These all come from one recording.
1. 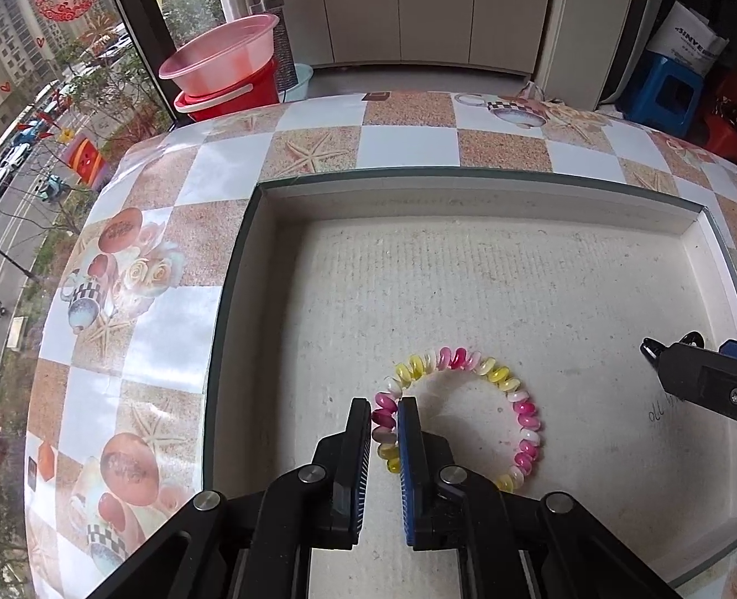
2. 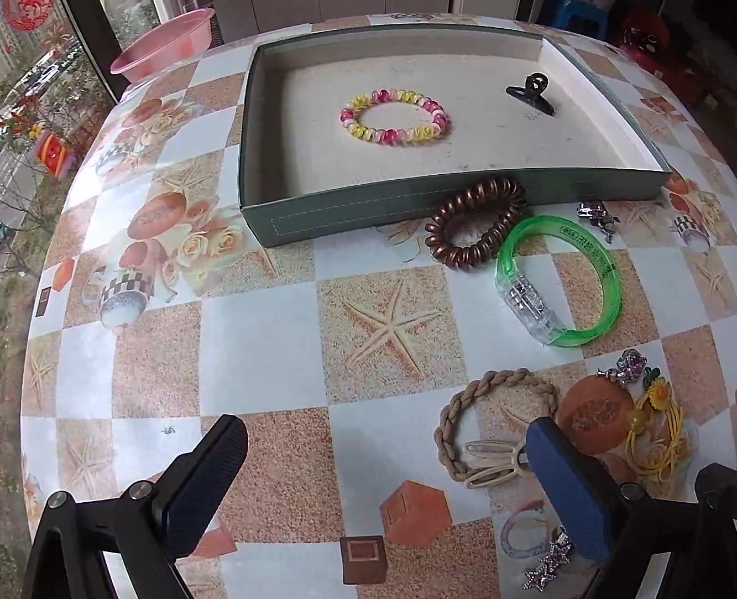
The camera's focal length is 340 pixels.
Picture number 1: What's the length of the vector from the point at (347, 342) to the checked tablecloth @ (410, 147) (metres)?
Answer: 0.136
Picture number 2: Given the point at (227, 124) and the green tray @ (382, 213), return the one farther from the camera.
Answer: point at (227, 124)
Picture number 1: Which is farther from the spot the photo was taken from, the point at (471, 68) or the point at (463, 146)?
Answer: point at (471, 68)
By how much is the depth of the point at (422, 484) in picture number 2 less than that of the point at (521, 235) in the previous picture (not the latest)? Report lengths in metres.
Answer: 0.042
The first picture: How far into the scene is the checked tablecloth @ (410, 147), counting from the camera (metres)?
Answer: 0.210
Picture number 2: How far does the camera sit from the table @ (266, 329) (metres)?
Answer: 0.166
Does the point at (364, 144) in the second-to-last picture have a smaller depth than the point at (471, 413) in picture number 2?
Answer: no
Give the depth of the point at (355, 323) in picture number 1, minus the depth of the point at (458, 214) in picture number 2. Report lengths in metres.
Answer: -0.026
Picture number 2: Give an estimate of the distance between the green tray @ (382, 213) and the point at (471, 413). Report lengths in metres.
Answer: 0.109
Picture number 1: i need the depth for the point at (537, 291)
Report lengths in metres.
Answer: 0.159
